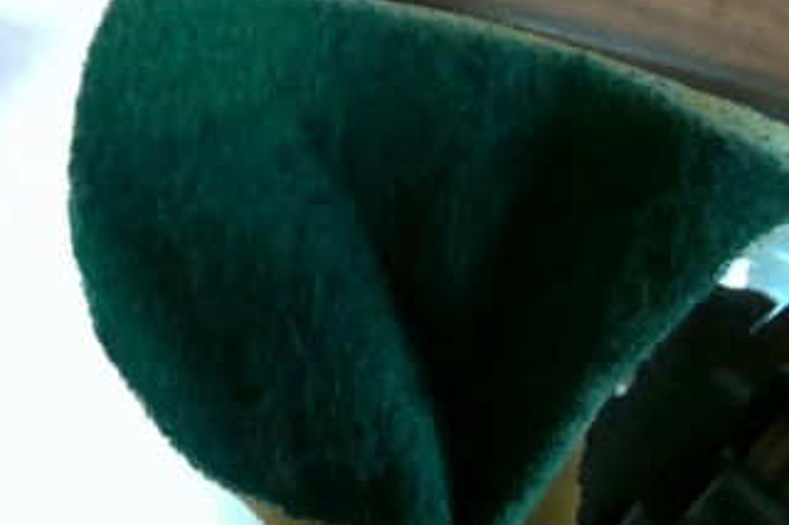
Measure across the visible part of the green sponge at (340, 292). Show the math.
Actual span ≈ 5.1 cm
Opposite edges: (226, 483), (499, 29)
Span in the image = √((499 − 226)² + (483 − 29)²) = 530 px
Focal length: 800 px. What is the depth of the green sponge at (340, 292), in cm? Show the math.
Depth = focal length × actual span ÷ span in the image = 800 × 5.1 ÷ 530 = 7.7 cm
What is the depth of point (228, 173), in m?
0.077
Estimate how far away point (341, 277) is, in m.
0.075
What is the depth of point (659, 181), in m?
0.074
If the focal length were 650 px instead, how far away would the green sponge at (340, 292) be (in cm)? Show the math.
Depth = focal length × actual span ÷ span in the image = 650 × 5.1 ÷ 530 = 6.3 cm
